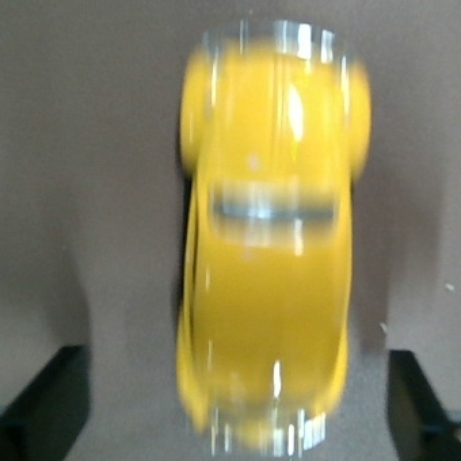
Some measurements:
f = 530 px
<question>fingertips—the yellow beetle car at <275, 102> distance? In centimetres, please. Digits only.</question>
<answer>8.9</answer>
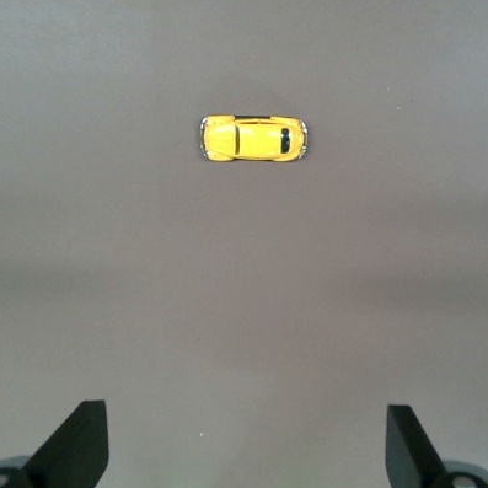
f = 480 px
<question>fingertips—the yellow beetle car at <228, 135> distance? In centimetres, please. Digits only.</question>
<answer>37.0</answer>
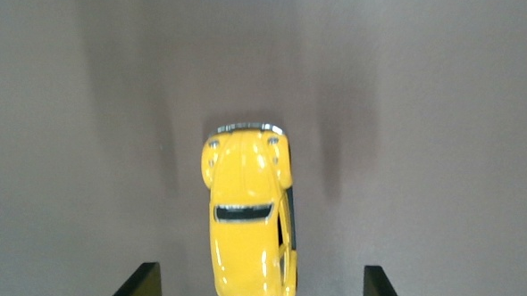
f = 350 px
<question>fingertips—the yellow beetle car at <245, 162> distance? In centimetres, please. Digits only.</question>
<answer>5.3</answer>
